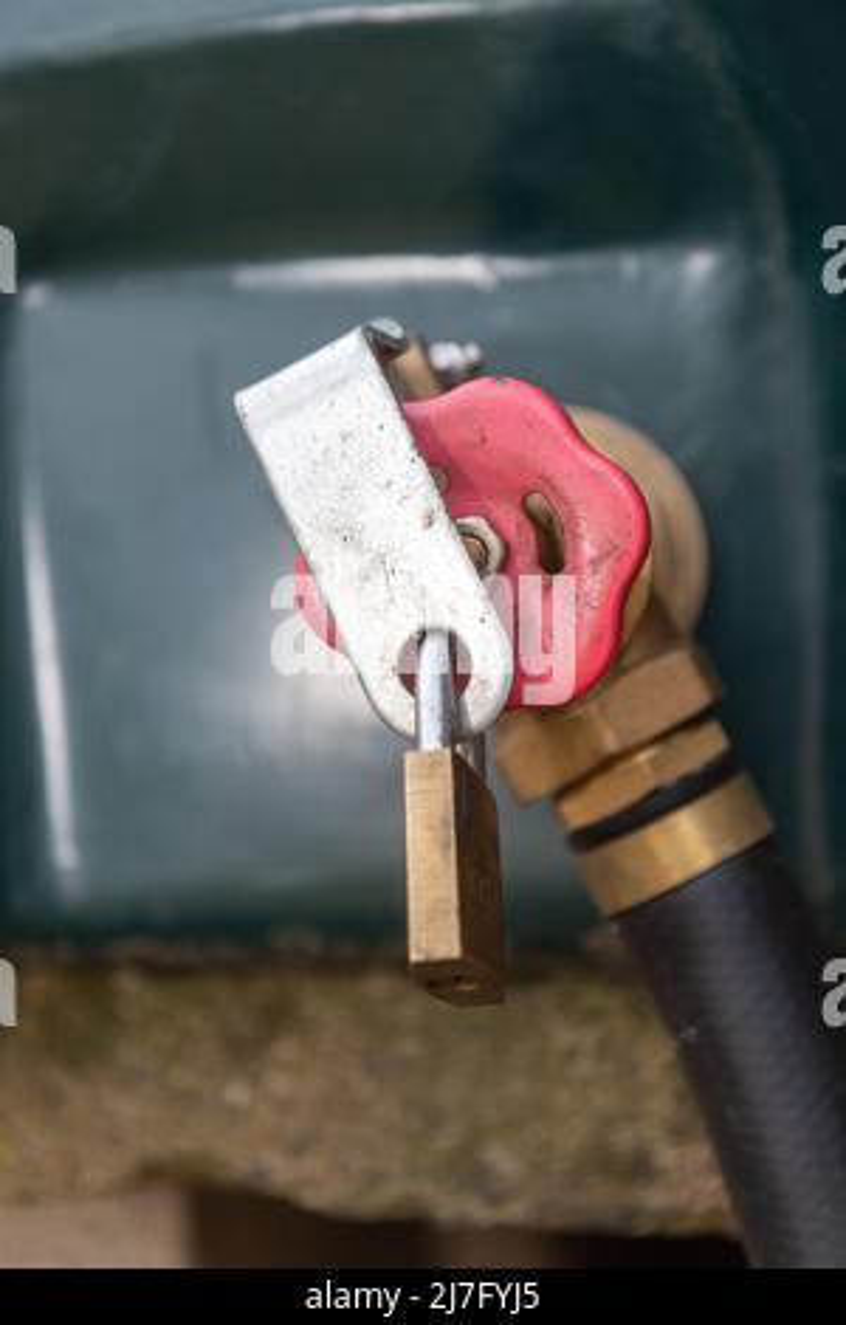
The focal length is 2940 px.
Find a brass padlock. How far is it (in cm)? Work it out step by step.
Position in the image: (449, 849)
Edges: (432, 632), (463, 1002)
Span in the image = √((463 − 432)² + (1002 − 632)²) = 371 px
True span ≈ 6.5 cm
Depth = focal length × true span / span in the image = 2940 × 6.5 / 371 = 51.5 cm
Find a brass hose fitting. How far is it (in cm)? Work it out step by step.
Position in the image: (644, 723)
Edges: (638, 903), (655, 446)
Span in the image = √((655 − 638)² + (903 − 446)²) = 457 px
True span ≈ 9.9 cm
Depth = focal length × true span / span in the image = 2940 × 9.9 / 457 = 63.7 cm
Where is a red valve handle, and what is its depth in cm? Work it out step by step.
Position in the image: (517, 500)
Edges: (472, 381), (596, 680)
Span in the image = √((596 − 472)² + (680 − 381)²) = 324 px
True span ≈ 6.0 cm
Depth = focal length × true span / span in the image = 2940 × 6.0 / 324 = 54.4 cm
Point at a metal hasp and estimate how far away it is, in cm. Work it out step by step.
Position in the image: (373, 522)
Edges: (303, 359), (466, 734)
Span in the image = √((466 − 303)² + (734 − 359)²) = 409 px
True span ≈ 7.5 cm
Depth = focal length × true span / span in the image = 2940 × 7.5 / 409 = 53.9 cm
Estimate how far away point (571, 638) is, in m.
0.55
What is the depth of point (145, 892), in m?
0.73
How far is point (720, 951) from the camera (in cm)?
63.5
